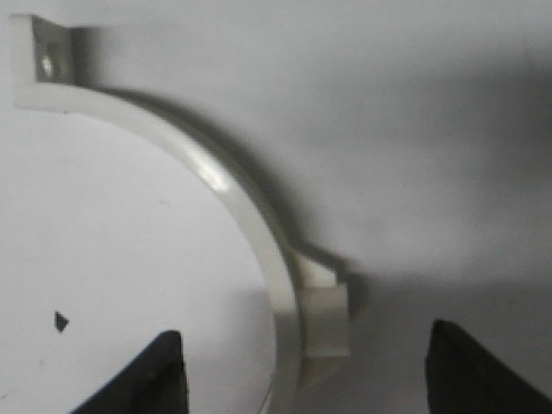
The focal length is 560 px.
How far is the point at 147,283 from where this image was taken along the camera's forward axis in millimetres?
157

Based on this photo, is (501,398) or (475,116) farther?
(475,116)

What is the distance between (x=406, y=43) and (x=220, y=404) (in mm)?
111

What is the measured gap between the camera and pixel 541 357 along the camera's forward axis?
0.150 metres

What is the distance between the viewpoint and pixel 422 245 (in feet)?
0.492

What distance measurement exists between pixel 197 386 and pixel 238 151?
0.218 ft

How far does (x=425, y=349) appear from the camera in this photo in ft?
0.501

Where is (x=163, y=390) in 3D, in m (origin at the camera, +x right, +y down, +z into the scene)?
(-0.019, 0.031, 0.095)

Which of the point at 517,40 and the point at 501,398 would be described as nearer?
the point at 501,398

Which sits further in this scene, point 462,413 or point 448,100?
point 448,100

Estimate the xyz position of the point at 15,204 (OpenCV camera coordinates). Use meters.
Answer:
(-0.071, -0.001, 0.159)

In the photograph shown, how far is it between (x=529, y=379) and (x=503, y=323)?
0.017 m

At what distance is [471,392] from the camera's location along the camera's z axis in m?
0.088

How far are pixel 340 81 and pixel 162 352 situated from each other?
0.084 metres

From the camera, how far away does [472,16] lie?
14.5 cm

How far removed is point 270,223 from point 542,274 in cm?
7.5

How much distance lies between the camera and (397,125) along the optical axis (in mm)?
148

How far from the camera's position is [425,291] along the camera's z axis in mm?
151

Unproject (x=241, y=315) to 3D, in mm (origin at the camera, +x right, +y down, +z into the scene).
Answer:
(-9, 30, 156)

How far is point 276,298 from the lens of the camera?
13.5cm

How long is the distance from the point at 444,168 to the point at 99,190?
0.307 feet
